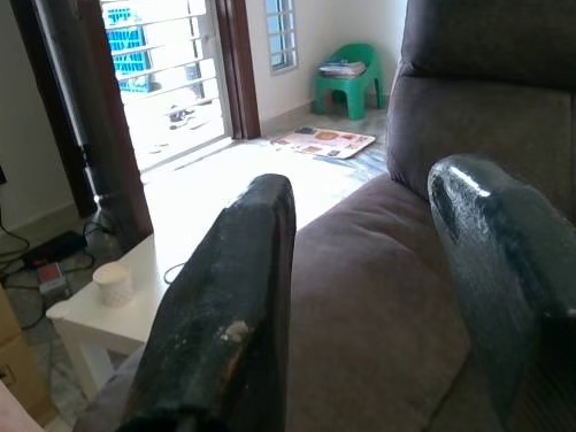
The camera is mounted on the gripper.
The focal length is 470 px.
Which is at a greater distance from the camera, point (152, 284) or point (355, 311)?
point (152, 284)
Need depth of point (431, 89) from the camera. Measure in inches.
29.9
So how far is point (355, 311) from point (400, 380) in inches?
3.3
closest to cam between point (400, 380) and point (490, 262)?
point (490, 262)
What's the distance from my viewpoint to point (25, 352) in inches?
42.2
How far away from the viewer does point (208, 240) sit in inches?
2.8
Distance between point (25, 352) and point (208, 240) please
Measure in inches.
46.8
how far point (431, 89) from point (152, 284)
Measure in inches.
26.4
